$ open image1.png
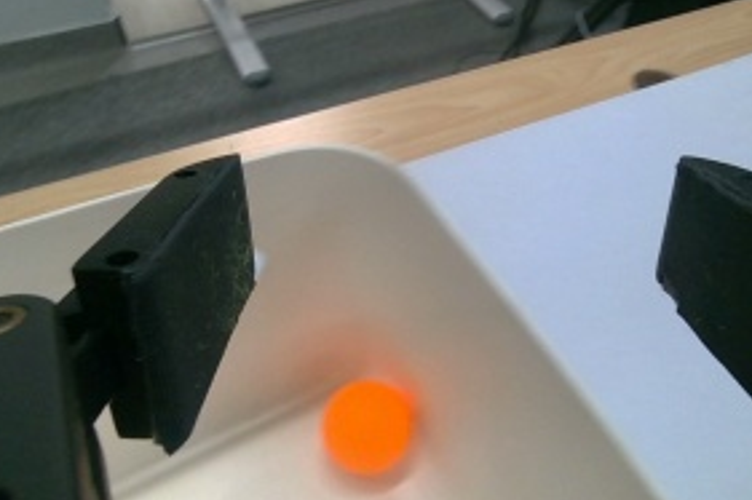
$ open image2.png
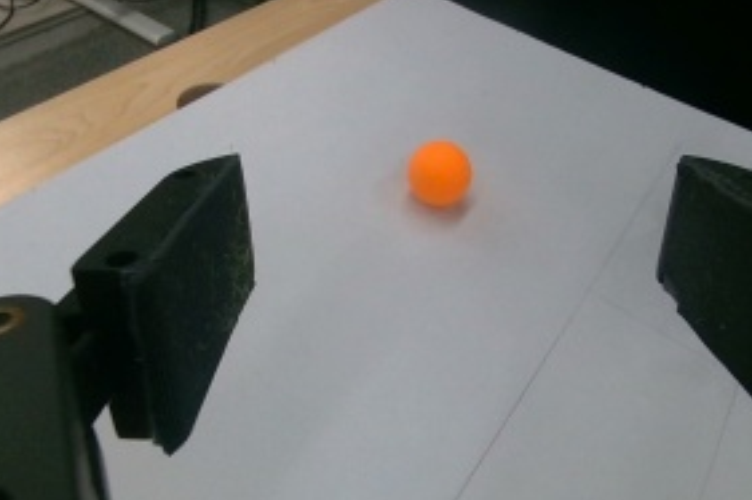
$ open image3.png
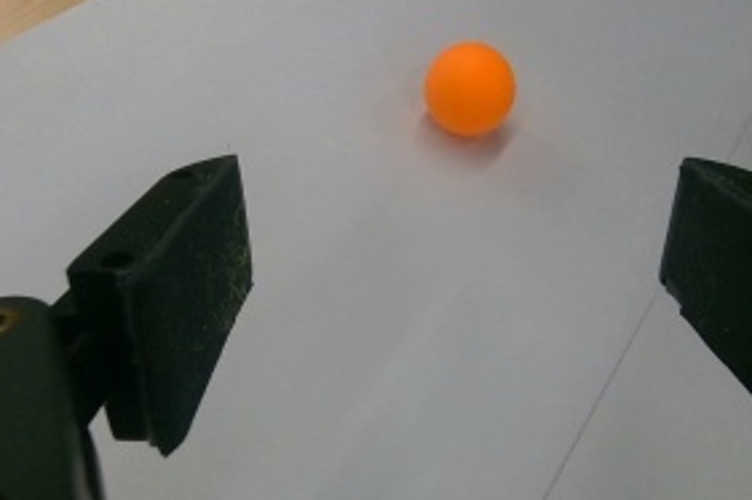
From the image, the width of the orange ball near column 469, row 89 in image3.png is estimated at 3.9 cm.
